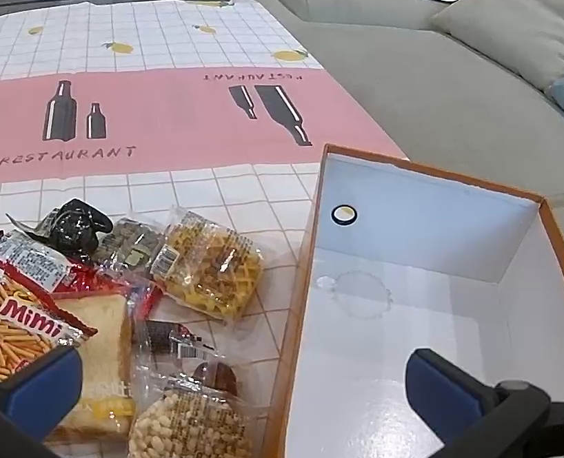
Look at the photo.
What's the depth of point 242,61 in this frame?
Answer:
~0.851 meters
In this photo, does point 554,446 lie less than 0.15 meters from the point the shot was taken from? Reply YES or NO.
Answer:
YES
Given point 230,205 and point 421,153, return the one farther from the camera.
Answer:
point 421,153
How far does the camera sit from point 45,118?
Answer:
~0.627 meters
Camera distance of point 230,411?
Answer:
~0.314 meters
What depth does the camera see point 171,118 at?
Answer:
~0.668 meters
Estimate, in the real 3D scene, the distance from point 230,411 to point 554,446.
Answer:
~0.260 meters
